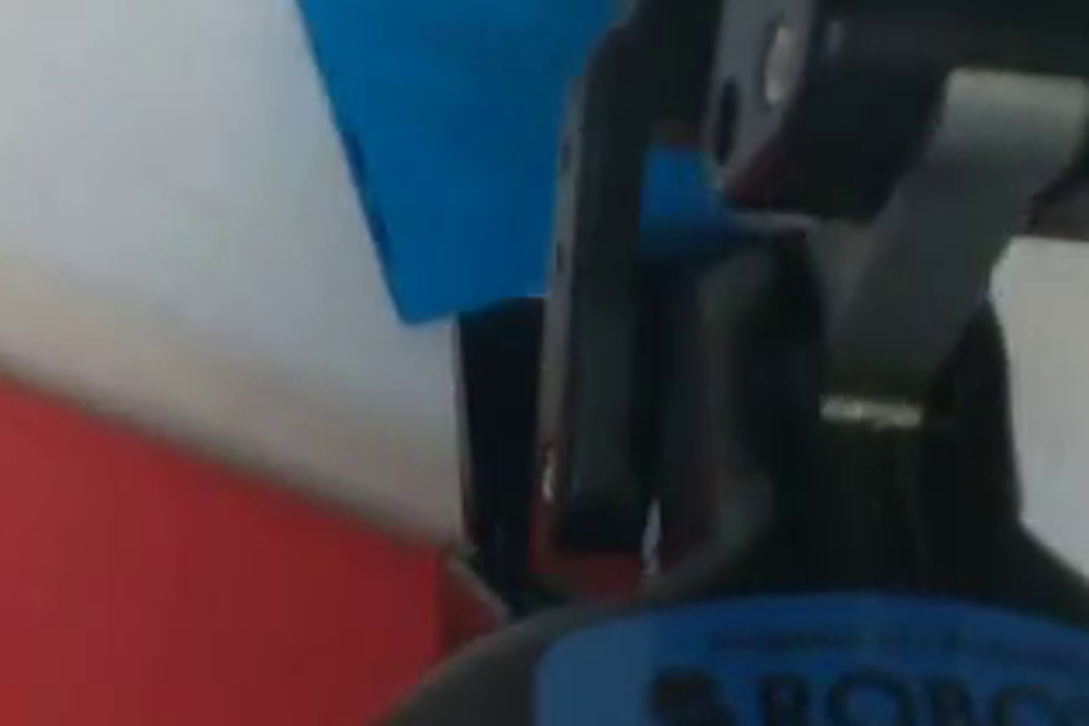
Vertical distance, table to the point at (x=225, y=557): 0.0 inches.
